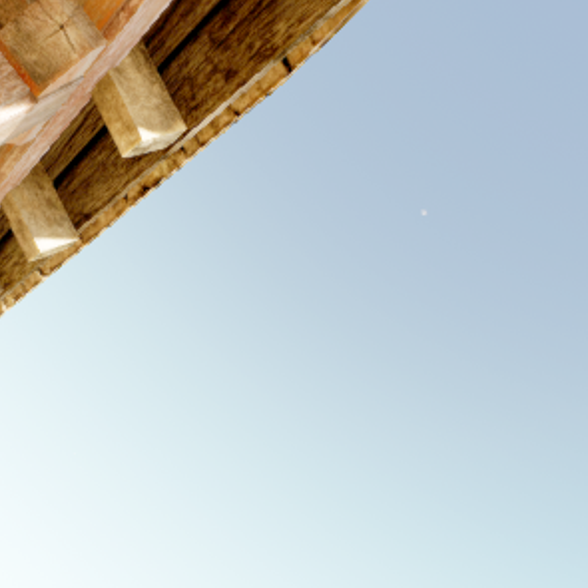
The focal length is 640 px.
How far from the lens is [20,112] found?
1.39 m

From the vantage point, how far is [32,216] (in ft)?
7.02

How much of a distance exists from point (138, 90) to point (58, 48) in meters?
0.34

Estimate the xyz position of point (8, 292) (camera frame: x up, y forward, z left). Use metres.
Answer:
(0.01, 2.71, 1.30)

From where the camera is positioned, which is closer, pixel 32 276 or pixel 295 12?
pixel 295 12

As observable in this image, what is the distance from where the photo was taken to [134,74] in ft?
5.70

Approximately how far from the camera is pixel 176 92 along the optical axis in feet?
5.89

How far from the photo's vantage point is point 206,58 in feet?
5.60

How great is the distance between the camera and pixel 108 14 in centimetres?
143

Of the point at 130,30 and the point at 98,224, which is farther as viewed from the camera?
the point at 98,224

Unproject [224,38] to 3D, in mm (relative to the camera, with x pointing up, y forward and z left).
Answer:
(650, 1657, 193)

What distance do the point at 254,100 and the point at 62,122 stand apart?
0.57 m

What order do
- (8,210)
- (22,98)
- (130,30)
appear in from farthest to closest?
(8,210)
(130,30)
(22,98)

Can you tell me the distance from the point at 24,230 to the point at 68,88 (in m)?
0.77

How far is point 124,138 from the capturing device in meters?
1.71

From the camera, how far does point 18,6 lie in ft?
4.97

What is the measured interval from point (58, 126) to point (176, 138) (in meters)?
0.35

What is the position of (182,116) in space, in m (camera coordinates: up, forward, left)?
(0.50, 1.81, 0.33)

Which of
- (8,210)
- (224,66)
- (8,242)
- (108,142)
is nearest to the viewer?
(224,66)

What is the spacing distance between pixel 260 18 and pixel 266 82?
16 centimetres

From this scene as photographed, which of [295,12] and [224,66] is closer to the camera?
[295,12]

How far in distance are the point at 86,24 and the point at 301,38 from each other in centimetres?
51

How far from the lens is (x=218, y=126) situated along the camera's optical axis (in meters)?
1.81
